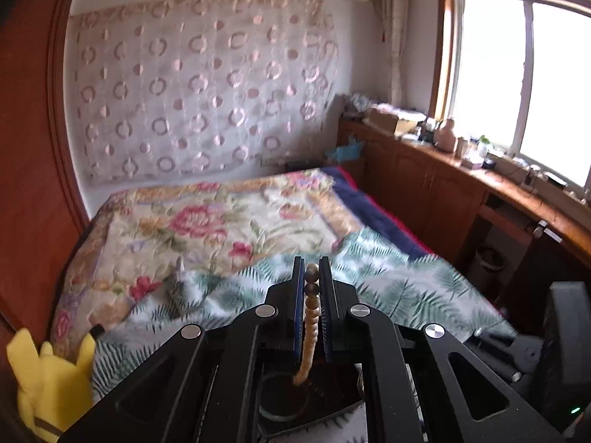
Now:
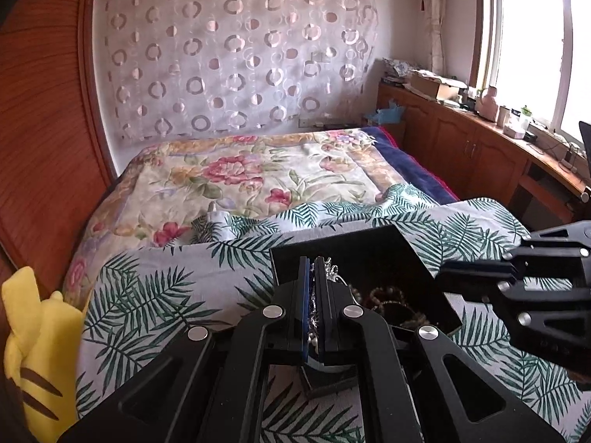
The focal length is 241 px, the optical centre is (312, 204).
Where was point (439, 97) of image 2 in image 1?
[398, 133]
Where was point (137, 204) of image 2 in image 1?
[111, 258]
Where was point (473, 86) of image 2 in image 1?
[432, 117]
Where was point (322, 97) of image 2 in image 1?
[283, 135]
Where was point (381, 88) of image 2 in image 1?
[341, 123]
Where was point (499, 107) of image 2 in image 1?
[457, 139]
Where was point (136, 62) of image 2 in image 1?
[104, 100]
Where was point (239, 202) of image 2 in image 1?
[205, 257]
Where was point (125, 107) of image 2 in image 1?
[94, 146]
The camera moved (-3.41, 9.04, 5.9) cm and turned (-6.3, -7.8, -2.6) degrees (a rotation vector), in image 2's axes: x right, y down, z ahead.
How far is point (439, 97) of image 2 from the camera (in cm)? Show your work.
Match in image 1: (398, 133)
Lens distortion: too large to triangulate
Estimated depth: about 141.3 cm
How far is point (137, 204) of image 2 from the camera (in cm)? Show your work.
Match in image 1: (111, 258)
Lens distortion: too large to triangulate
Estimated depth: about 70.1 cm
